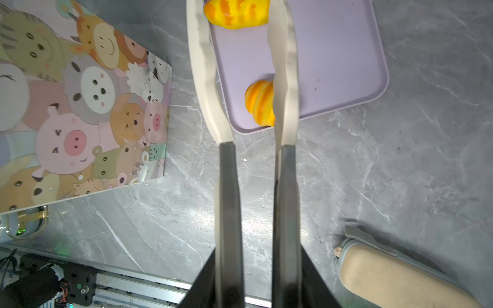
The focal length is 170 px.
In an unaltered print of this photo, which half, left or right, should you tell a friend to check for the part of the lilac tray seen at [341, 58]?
Right
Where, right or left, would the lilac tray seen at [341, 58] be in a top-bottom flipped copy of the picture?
Right
